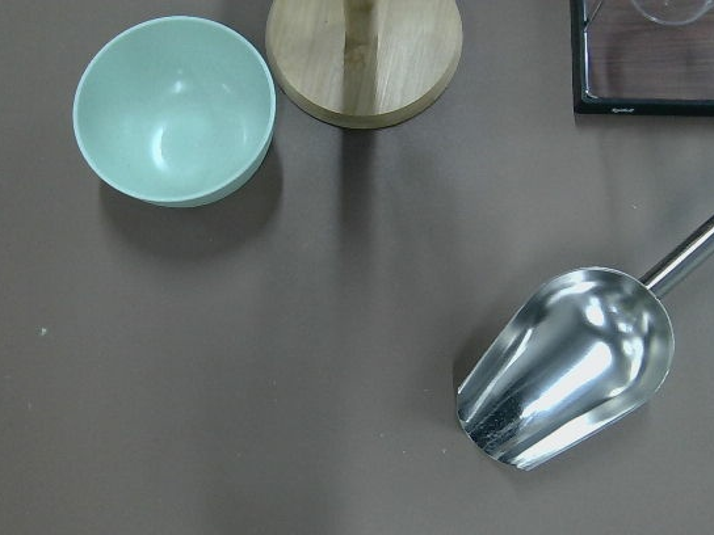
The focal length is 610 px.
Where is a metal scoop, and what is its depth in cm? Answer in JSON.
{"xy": [583, 354], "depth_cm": 40.4}
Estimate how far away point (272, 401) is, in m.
0.425
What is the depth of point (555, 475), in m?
0.415
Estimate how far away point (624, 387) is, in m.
0.397
